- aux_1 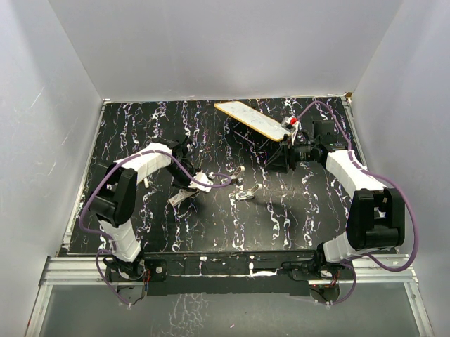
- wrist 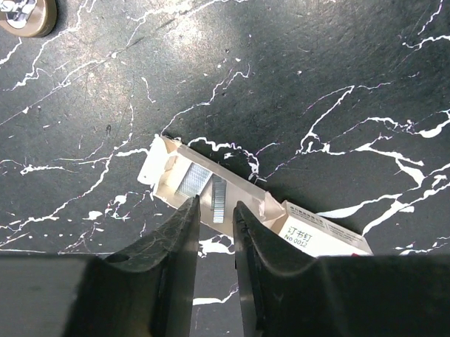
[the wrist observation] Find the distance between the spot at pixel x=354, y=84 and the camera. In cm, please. 14 cm
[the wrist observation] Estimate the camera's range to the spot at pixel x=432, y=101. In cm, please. 14 cm
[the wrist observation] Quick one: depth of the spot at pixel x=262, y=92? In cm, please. 14 cm
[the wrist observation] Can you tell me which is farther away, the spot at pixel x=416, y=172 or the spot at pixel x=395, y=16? the spot at pixel x=416, y=172
